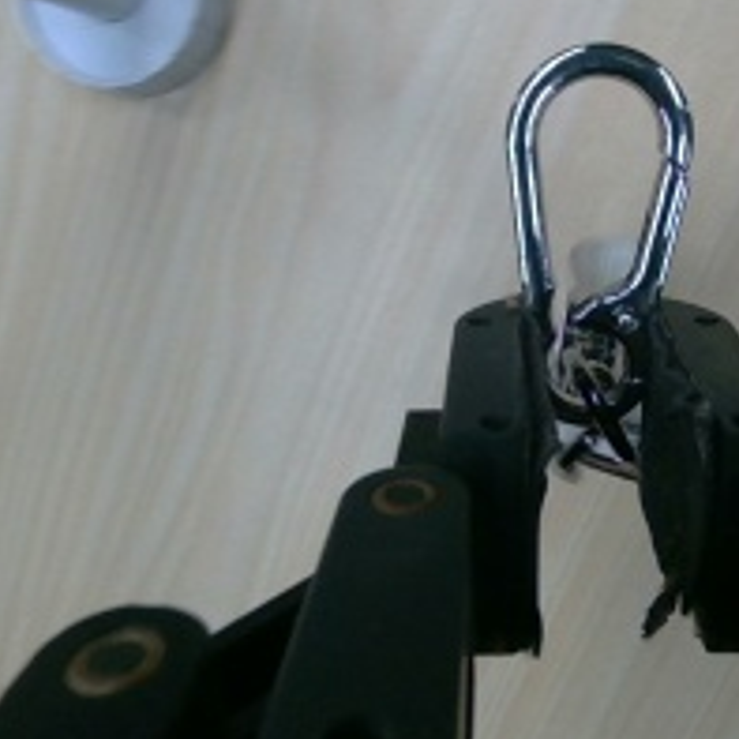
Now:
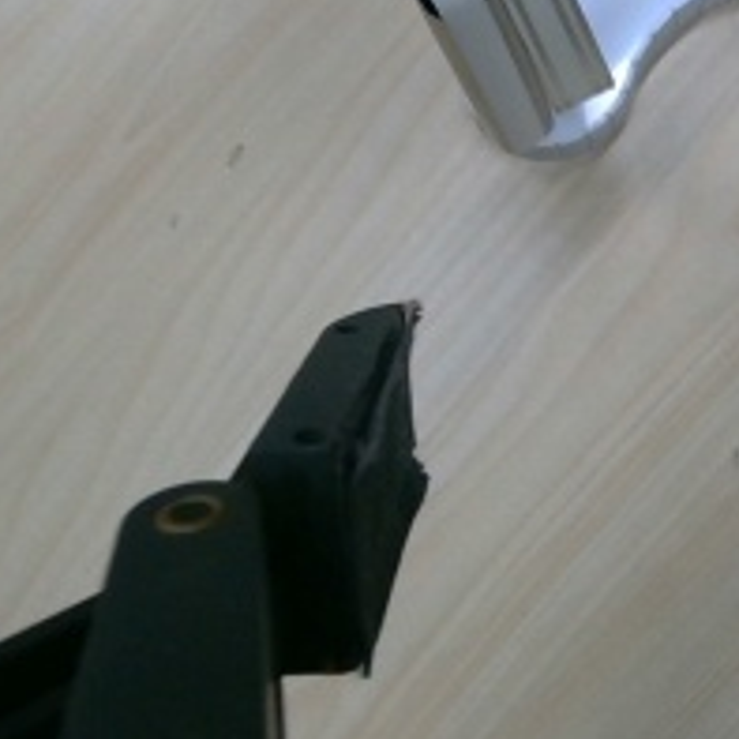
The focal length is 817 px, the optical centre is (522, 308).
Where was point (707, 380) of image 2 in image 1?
[409, 267]
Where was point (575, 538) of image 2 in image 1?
[341, 468]
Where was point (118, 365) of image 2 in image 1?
out of view
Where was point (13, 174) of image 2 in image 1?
out of view
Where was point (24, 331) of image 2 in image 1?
out of view
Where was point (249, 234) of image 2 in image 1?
out of view
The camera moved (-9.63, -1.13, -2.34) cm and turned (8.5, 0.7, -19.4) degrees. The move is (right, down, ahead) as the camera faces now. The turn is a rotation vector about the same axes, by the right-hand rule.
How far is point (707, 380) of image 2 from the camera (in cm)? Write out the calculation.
Same point in image 1: (409, 267)
Lens distortion: small
Without the rotation = (409, 267) rotated by (-8.5, -0.7, 19.4) degrees = (399, 349)
Disparity in x = 399 - 707 = -308 px
Pixels from centre = 399 - 522 = -123 px
Depth = (focal length * move right - pixels from centre * move ahead) / disparity = (817 * (-9.63) - (-123) * (-2.34)) / (-308) = (-7867.71 - 287.82) / (-308) = -8155.53 / (-308) = 26.5 cm
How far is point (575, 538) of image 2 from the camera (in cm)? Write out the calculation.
Same point in image 1: (341, 468)
Lens distortion: small
Without the rotation = (341, 468) rotated by (-8.5, -0.7, 19.4) degrees = (259, 522)
Disparity in x = 259 - 575 = -316 px
Pixels from centre = 259 - 522 = -263 px
Depth = (focal length * move right - pixels from centre * move ahead) / disparity = (817 * (-9.63) - (-263) * (-2.34)) / (-316) = (-7867.71 - 615.42) / (-316) = -8483.13 / (-316) = 26.8 cm
